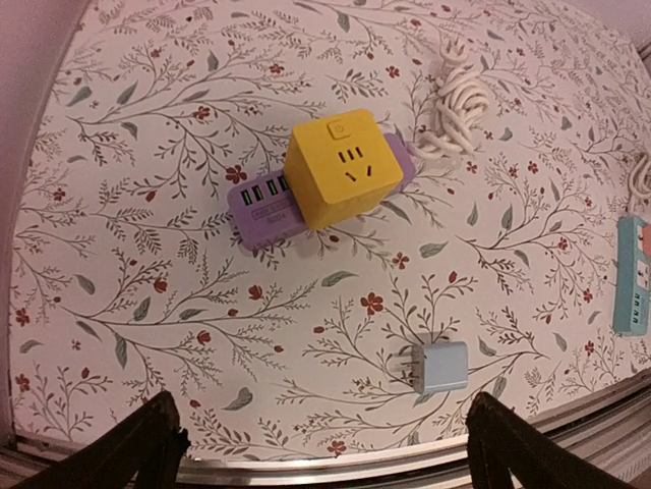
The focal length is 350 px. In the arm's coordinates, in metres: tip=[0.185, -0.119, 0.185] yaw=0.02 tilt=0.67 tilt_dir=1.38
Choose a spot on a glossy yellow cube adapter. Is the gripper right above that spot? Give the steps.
Glossy yellow cube adapter: pixel (342, 167)
Where the gripper would land: (286, 353)
Error right in the picture ≈ 0.027 m
Error up in the picture ≈ 0.121 m
Picture right, in the arm's axes = (cos(yaw), sin(yaw)) = (cos(0.02), sin(0.02)) = (1.000, 0.020)
Picture up, in the arm's axes = (-sin(yaw), cos(yaw)) = (-0.020, 1.000)
Move = error right * picture right + error up * picture up = 0.027 * (1.000, 0.020) + 0.121 * (-0.020, 1.000) = (0.025, 0.122) m
New position = tip + move = (0.185, -0.119) + (0.025, 0.122) = (0.210, 0.003) m
Length of the move = sqrt(0.025^2 + 0.122^2) = 0.125 m
Lined up (within 0.02 m)? 0.125 >= 0.02, so no
